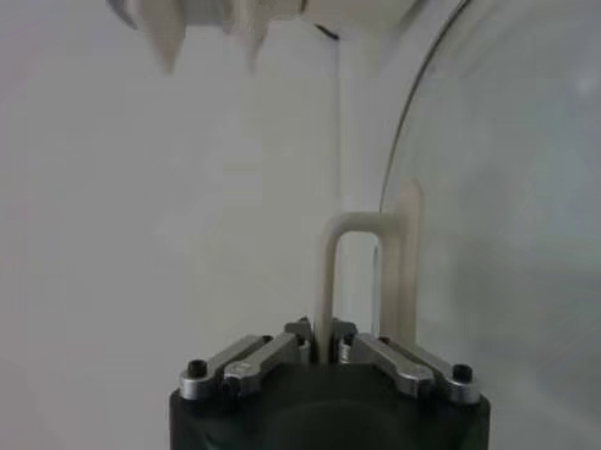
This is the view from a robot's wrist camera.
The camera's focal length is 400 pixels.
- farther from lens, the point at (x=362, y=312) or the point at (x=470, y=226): point at (x=362, y=312)
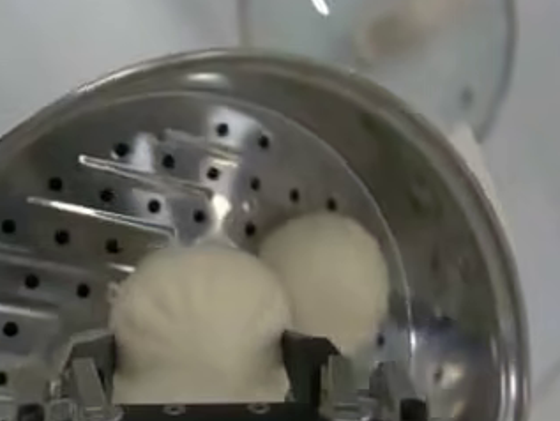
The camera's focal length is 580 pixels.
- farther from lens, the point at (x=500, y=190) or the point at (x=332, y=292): point at (x=500, y=190)
